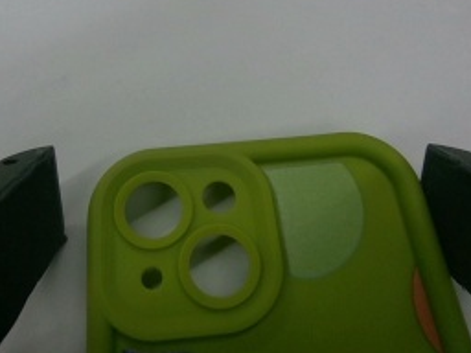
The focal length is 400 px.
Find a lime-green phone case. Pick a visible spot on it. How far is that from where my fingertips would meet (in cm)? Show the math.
Where the fingertips would meet: pixel (239, 161), depth ≈ 11.4 cm
Lime-green phone case: pixel (297, 210), depth ≈ 9.2 cm
Ahead = object depth − fingertip depth = 9.2 − 11.4 = -2.2 cm
Right of the fingertips ≈ 1.2 cm
Down from the fingertips ≈ 1.0 cm
Distance = √(ahead² + right² + down²) = √((-2.2)² + 1.2² + 1.0²) = 2.7 cm
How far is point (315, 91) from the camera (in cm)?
11.8
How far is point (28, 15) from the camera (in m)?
0.128
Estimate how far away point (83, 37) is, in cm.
12.4
